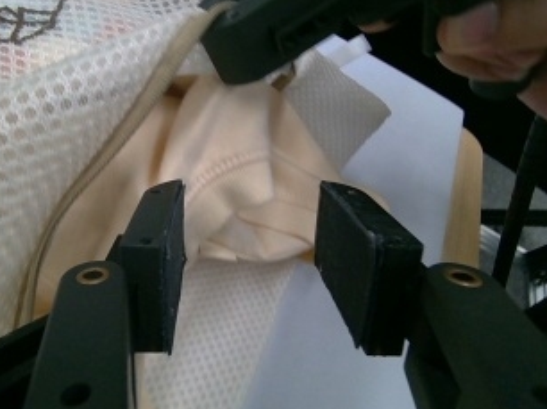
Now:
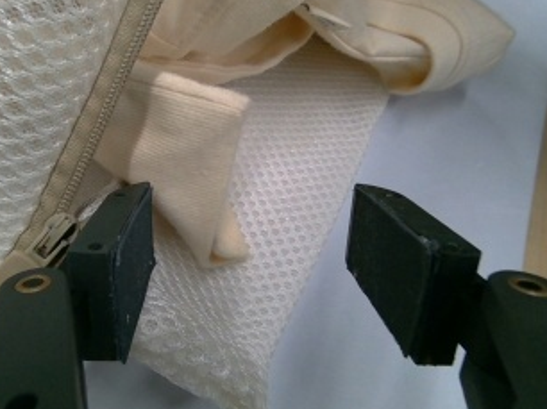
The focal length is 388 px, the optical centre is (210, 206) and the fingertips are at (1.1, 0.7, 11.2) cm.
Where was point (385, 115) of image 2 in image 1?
[294, 278]
